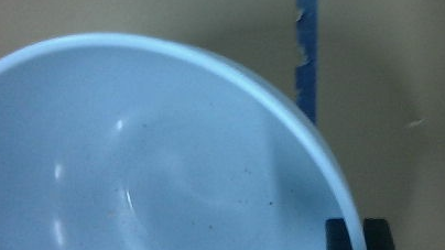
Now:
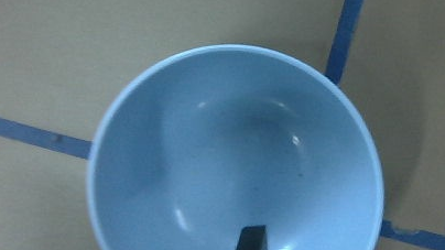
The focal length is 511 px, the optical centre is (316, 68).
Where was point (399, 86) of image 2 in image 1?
out of view
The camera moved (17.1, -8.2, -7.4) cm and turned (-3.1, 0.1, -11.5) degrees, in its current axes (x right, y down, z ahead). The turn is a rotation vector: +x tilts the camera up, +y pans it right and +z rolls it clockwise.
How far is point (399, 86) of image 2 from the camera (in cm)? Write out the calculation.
Same point in image 1: out of view, so can't triangulate
Depth: about 30.7 cm
